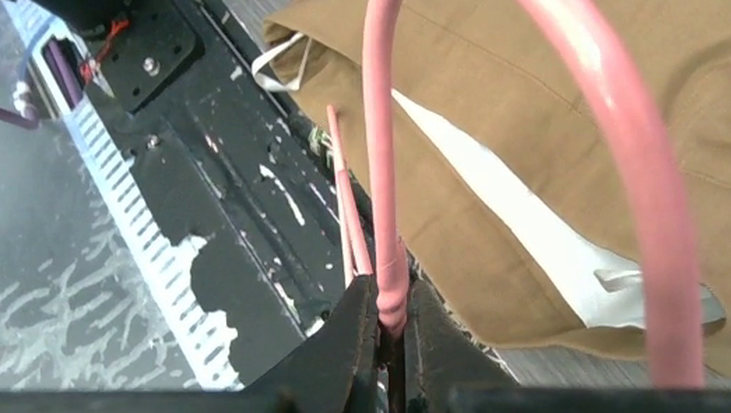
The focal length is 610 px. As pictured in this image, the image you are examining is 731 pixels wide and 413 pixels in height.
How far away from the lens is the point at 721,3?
25.2 centimetres

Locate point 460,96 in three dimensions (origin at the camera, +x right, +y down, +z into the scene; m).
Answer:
(0.048, -0.055, 0.300)

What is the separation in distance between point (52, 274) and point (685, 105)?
0.386m

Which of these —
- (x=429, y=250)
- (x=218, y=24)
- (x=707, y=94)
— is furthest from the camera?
(x=218, y=24)

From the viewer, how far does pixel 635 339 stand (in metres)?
0.238

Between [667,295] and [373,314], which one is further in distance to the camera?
[373,314]

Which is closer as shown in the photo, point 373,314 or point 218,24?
point 373,314

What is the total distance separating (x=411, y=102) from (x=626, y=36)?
0.355 feet

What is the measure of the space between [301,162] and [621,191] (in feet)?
0.576

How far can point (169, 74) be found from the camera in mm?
403

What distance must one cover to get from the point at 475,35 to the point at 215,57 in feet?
0.590

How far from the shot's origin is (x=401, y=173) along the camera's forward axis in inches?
12.28

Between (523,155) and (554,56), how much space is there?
0.051 meters

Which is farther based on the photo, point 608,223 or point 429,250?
point 429,250

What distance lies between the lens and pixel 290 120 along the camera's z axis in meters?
0.360

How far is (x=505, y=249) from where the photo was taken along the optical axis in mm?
274

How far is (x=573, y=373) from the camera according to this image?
0.253m

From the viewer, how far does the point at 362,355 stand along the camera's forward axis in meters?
0.093

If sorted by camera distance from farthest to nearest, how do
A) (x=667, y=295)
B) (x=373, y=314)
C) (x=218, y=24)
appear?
(x=218, y=24)
(x=373, y=314)
(x=667, y=295)

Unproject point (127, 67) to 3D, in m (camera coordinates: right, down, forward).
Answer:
(-0.160, -0.094, 0.421)

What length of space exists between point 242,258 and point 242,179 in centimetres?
5.0

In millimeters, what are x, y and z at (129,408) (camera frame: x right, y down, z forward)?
(-13, 11, 34)

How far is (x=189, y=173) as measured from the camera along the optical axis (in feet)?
1.240
